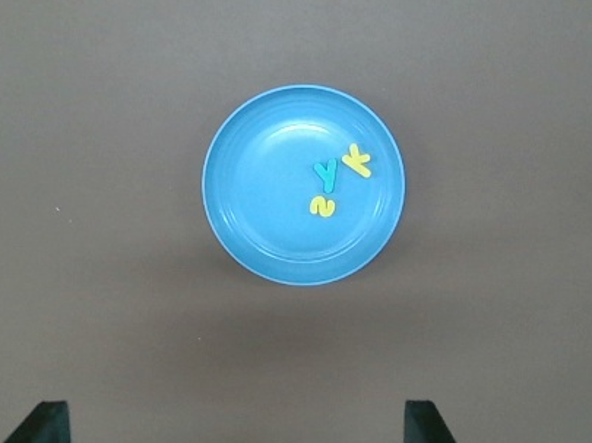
What would you say the width of the blue plate at pixel (301,206) is in m?
Answer:
~0.197 meters
Could you estimate how far the blue plate at pixel (301,206) is from the camera in m?
Answer:
~0.572 meters
